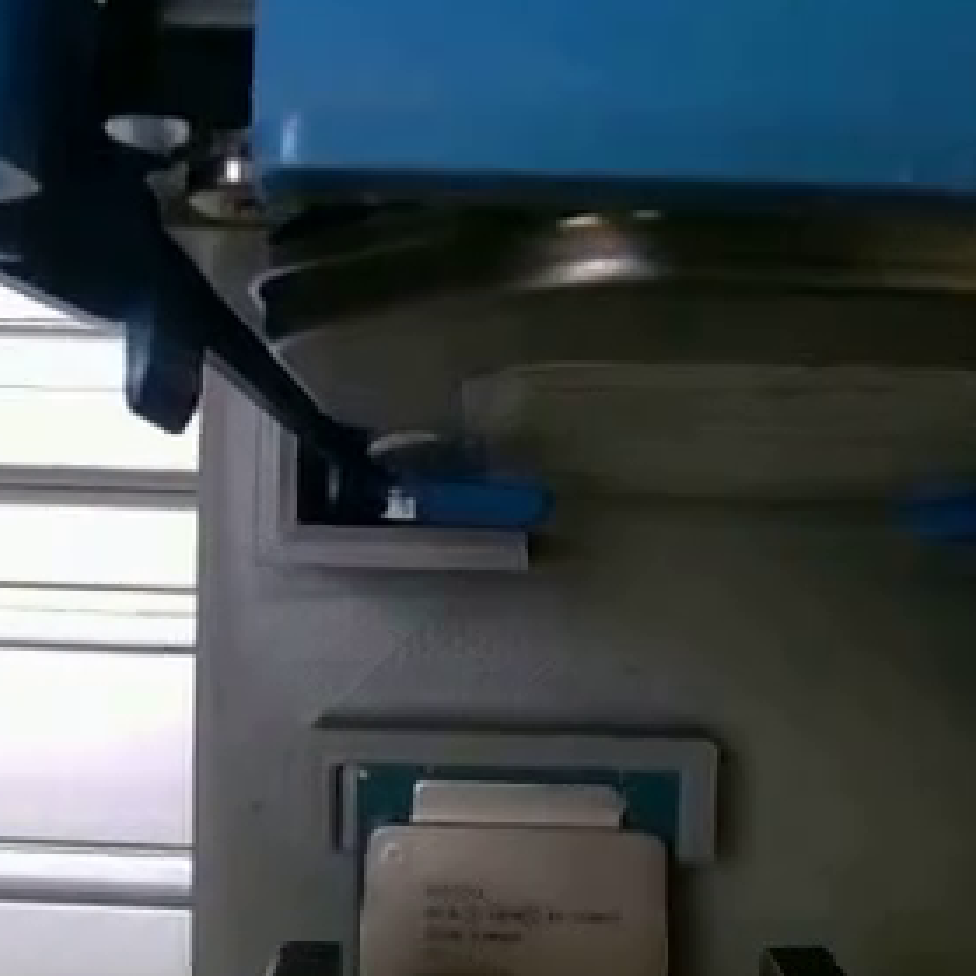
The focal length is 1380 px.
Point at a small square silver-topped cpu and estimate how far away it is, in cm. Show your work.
Pixel: (508, 939)
Opposite edges: (362, 960), (666, 960)
Span in the image = 666 - 362 = 304 px
Actual span: about 4.1 cm
Distance from the camera = focal length * actual span / span in the image = 1380 * 4.1 / 304 = 18.6 cm
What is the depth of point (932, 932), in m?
0.200
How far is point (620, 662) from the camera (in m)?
0.199
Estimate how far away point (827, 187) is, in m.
0.045
